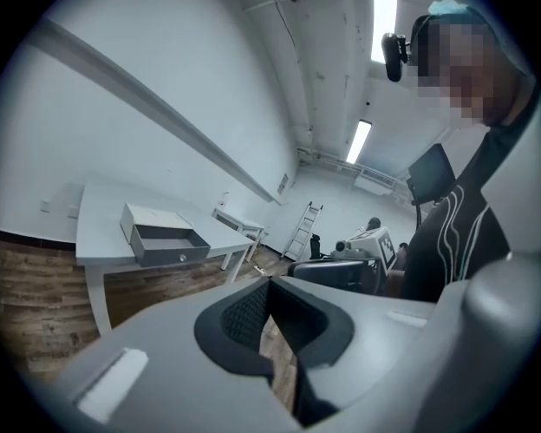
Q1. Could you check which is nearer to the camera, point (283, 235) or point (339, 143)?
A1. Point (339, 143)

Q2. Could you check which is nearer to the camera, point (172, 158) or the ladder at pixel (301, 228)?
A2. Point (172, 158)

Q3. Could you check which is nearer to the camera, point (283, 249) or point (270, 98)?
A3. Point (270, 98)

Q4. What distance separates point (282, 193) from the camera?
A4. ~3.75 metres

